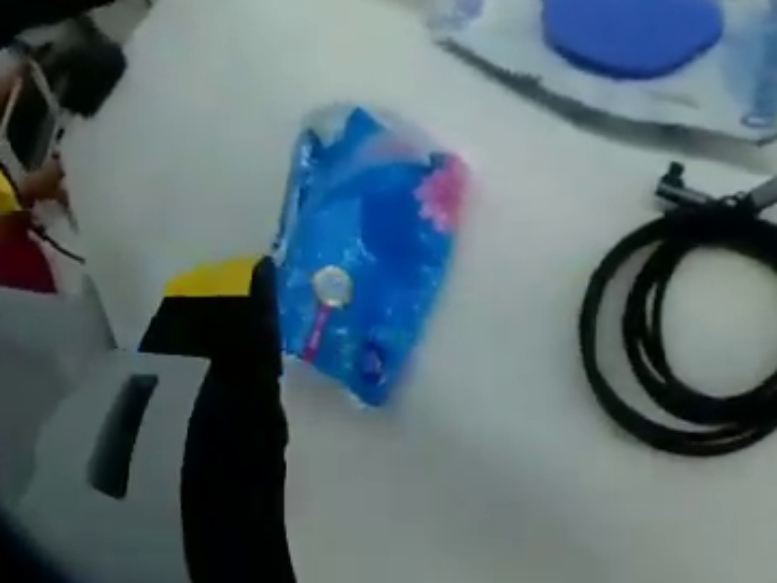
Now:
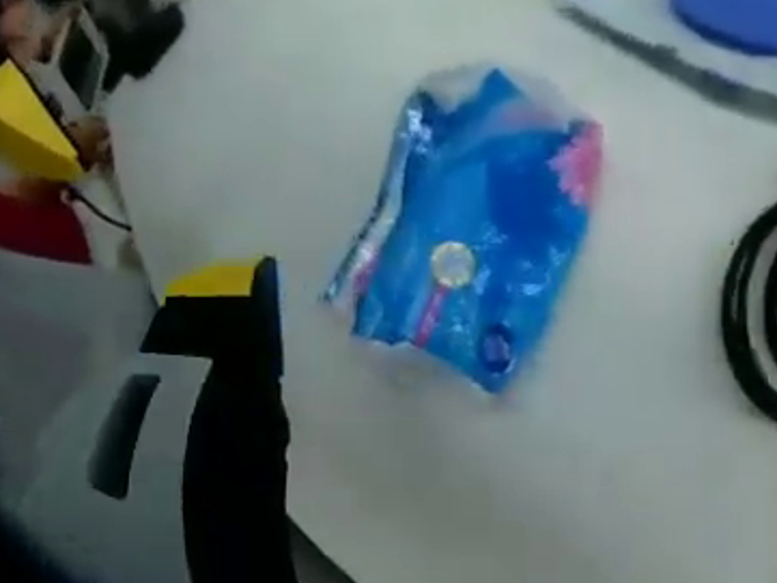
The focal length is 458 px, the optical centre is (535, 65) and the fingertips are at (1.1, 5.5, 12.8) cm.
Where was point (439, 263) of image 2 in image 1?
[321, 285]
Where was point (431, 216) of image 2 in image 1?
[313, 242]
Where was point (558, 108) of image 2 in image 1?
[419, 142]
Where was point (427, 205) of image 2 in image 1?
[309, 233]
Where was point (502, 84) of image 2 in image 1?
[365, 122]
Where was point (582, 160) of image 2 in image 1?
[443, 190]
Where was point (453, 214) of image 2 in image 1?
[331, 240]
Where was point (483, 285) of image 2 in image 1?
[359, 305]
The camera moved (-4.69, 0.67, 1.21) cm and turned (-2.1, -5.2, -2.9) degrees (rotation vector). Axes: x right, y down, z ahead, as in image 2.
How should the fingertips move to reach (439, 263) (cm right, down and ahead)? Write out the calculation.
Match in image 1: (321, 285)
Lens distortion: too large to triangulate
Estimated depth ≈ 17.6 cm
Right of the camera ≈ -4.1 cm
Down from the camera ≈ 8.3 cm
From the fingertips = (right, down, depth) - fingertips = (-4.1, 8.3, 17.6) - (1.1, 5.5, 12.8) = (-5.2, 2.8, 4.8) cm
Between the fingers? no
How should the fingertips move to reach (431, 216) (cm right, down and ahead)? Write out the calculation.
Match in image 1: (313, 242)
Lens distortion: too large to triangulate
Estimated depth ≈ 17.9 cm
Right of the camera ≈ -4.3 cm
Down from the camera ≈ 6.2 cm
From the fingertips = (right, down, depth) - fingertips = (-4.3, 6.2, 17.9) - (1.1, 5.5, 12.8) = (-5.4, 0.7, 5.1) cm
Between the fingers? no
